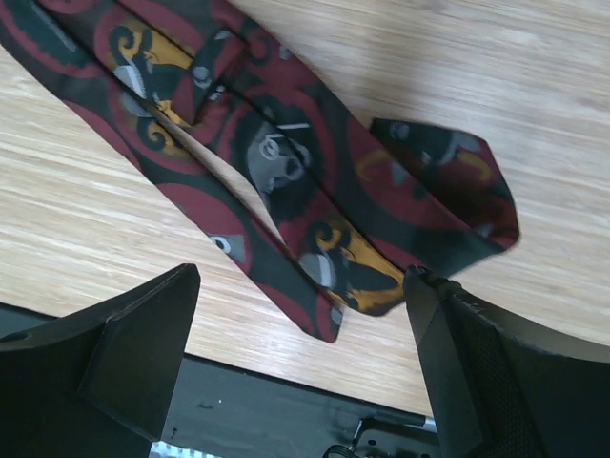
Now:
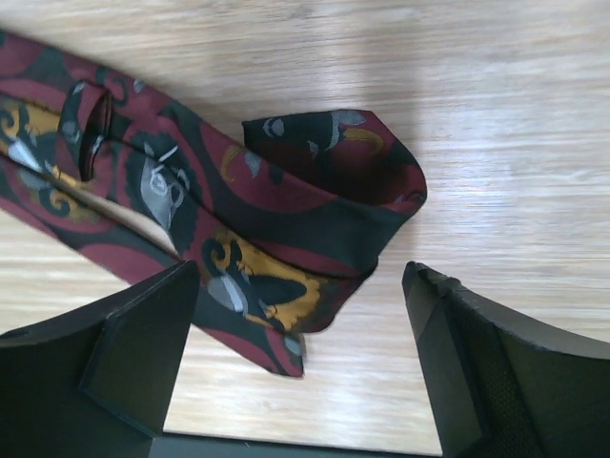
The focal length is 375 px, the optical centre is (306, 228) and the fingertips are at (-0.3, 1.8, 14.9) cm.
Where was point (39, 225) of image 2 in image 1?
[125, 151]
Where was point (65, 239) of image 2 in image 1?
[146, 171]
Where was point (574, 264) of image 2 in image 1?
[577, 289]
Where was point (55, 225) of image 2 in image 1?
[144, 155]
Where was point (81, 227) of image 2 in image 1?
[170, 164]
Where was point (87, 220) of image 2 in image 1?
[178, 160]
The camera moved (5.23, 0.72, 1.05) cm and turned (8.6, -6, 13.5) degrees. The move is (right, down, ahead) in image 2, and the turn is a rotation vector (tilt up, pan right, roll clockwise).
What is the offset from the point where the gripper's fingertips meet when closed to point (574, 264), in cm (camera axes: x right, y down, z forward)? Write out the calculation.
In image 1: (577, 289)
Lens distortion: small
Without the rotation = (577, 289) rotated by (-8.6, 6, -13.5) degrees = (664, 278)
Parallax in x = 664 - 574 = 90 px
Pixels from centre = 664 - 306 = 358 px
Depth = (focal length × move right - pixels from centre × move ahead) / parallax = (375 × 5.23 - 358 × 1.05) / 90 = (1961.25 - 375.9) / 90 = 1585.35 / 90 = 17.6 cm
Right of the camera ≈ 12.8 cm
Down from the camera ≈ 1.7 cm
Offset = (right, down, depth) - fingertips = (12.8, 1.7, 17.6) - (-0.3, 1.8, 14.9) = (13.1, -0.1, 2.7) cm
Between the fingers? no
